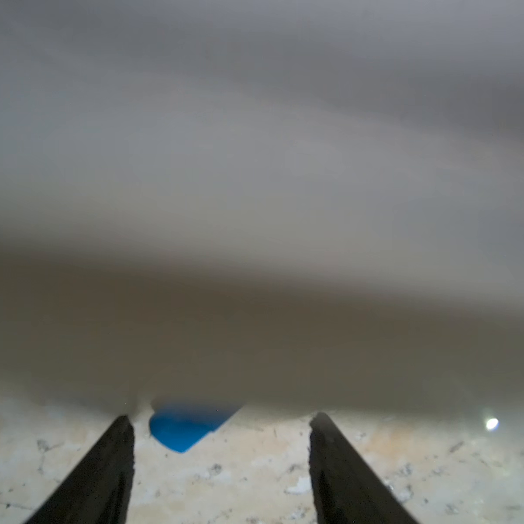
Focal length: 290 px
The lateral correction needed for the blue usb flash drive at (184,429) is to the left.
